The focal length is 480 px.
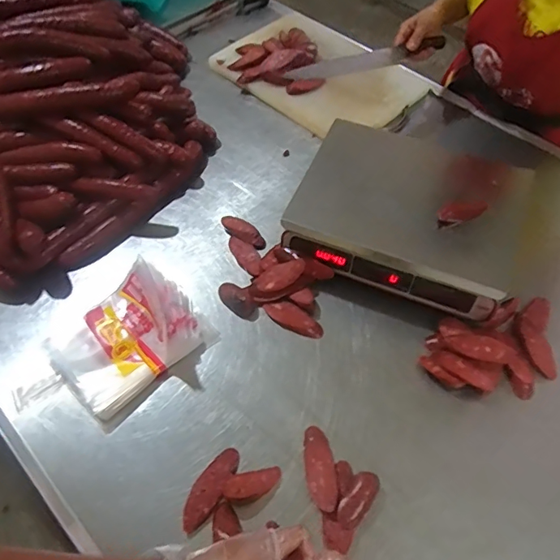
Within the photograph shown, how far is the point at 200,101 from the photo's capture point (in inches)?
42.93

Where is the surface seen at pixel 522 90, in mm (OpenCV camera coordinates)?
(464, -363, 924)

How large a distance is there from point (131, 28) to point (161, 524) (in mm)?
995

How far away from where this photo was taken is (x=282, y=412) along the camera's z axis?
0.699m

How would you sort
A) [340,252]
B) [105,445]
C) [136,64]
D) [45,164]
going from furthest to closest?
1. [136,64]
2. [45,164]
3. [340,252]
4. [105,445]

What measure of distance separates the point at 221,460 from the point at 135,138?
57.8 cm

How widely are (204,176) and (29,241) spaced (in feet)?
1.129

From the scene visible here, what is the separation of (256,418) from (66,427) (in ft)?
0.879

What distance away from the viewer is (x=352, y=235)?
31.79 inches

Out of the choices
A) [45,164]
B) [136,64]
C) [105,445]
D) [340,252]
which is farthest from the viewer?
[136,64]

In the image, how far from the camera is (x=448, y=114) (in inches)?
41.82

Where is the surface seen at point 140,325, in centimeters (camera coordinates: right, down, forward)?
(-21.3, 6.9, 74.1)

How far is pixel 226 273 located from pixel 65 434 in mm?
347

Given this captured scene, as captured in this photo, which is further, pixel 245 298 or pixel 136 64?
pixel 136 64

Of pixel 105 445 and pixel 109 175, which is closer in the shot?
pixel 105 445

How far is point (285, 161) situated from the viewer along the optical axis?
0.969 meters

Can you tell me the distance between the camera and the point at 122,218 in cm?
86.2

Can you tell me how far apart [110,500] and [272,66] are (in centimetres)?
88.5

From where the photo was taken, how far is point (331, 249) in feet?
2.541

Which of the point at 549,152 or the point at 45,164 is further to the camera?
the point at 549,152

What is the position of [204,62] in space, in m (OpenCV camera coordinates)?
(-0.182, -0.525, 1.169)

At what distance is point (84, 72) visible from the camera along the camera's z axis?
0.917 m

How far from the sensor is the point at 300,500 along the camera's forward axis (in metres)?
0.629
